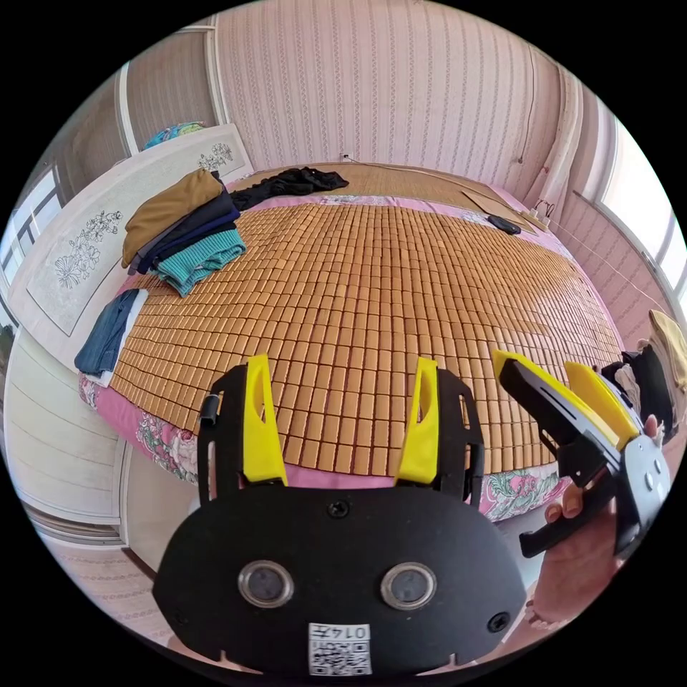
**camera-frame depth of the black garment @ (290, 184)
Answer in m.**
Close to 0.728 meters.

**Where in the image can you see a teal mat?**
I can't tell, because I don't see any teal mat.

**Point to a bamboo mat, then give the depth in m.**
(372, 286), 0.415 meters

